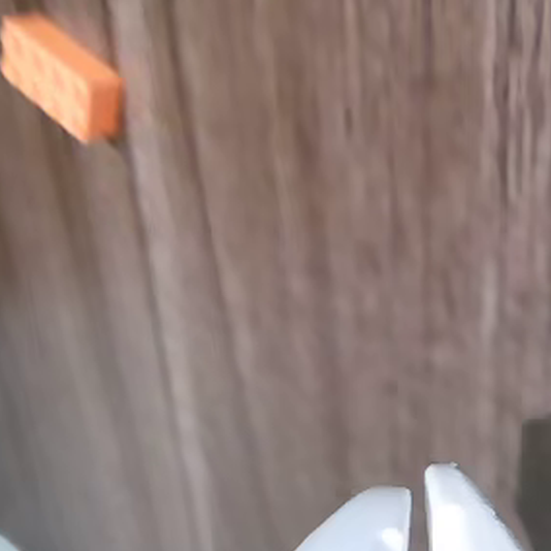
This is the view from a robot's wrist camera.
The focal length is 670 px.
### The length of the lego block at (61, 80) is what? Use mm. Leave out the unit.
41

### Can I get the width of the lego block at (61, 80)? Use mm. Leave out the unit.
20

